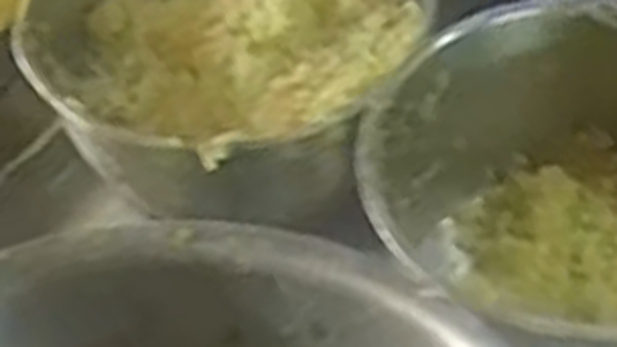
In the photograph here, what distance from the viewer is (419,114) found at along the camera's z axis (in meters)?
0.689

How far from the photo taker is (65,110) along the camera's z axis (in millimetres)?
690

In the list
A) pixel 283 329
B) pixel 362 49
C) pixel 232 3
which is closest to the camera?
pixel 283 329

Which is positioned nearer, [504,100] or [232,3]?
[504,100]

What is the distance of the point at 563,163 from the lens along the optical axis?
2.494 feet

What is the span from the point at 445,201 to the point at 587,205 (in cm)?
7.6

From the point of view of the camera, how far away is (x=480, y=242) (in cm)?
73.3

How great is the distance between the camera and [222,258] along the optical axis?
63.5 cm

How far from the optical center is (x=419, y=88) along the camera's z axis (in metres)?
0.704

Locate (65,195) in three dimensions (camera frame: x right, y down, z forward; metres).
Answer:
(-0.129, 0.012, 0.756)

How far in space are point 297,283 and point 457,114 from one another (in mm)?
151

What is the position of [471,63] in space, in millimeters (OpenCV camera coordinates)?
(83, -56, 697)

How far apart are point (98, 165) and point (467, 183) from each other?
7.61 inches

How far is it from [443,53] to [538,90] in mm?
65

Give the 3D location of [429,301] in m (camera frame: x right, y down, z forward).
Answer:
(0.051, 0.054, 0.582)

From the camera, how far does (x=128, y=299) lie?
65.4 centimetres

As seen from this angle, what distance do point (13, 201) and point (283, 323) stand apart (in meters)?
0.209

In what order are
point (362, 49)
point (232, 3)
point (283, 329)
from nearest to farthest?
point (283, 329) → point (362, 49) → point (232, 3)

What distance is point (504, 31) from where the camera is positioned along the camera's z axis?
2.268ft

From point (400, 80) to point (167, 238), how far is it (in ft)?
0.476

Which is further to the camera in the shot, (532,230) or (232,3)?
(232,3)

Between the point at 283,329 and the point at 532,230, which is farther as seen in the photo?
the point at 532,230

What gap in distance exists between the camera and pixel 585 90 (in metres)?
0.728
